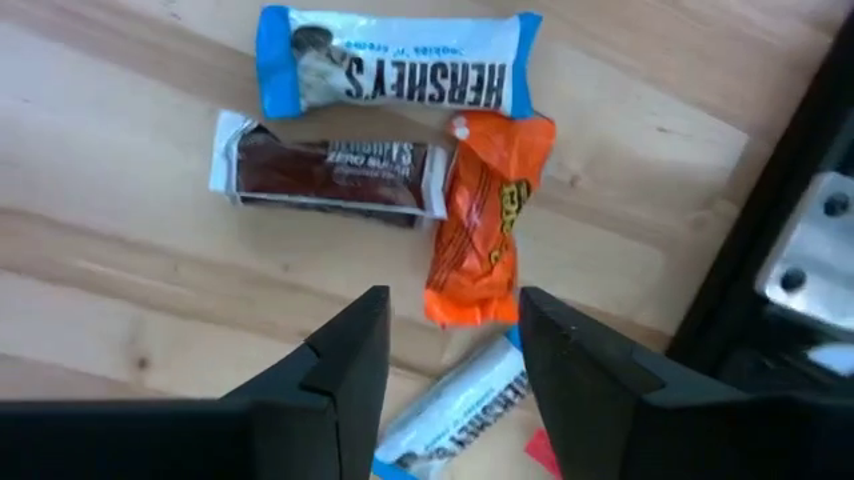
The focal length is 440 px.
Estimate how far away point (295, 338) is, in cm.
16.9
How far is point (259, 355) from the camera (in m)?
0.169
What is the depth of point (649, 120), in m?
0.164
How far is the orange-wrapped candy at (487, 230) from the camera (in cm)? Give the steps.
Actual span ≈ 7.1 cm
Opposite edges: (473, 325), (504, 118)
Span in pixels = √((504 - 473)² + (325 - 118)²) = 209 px
Depth = focal length · actual span / span in pixels = 440 · 7.1 / 209 = 14.9 cm
